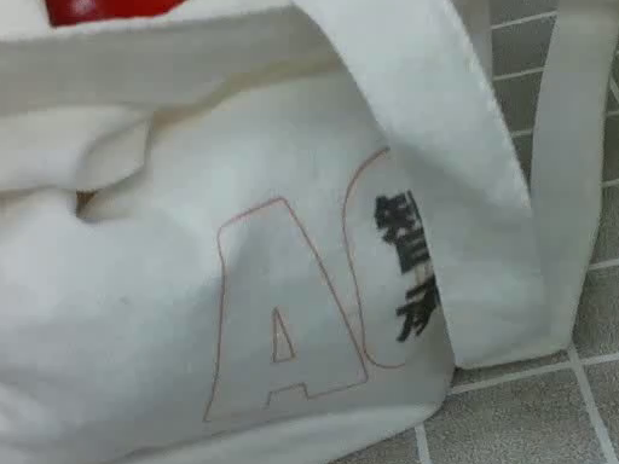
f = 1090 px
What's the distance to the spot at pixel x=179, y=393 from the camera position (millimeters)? About 244 millimeters
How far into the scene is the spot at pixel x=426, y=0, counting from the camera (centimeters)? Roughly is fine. About 19 centimeters
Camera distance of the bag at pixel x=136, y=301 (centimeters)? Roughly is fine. About 23 centimeters
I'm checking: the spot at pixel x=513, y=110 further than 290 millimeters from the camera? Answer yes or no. Yes
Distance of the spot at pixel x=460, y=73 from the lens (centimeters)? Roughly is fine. About 20 centimeters
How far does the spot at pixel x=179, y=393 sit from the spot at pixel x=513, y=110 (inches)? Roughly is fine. About 8 inches
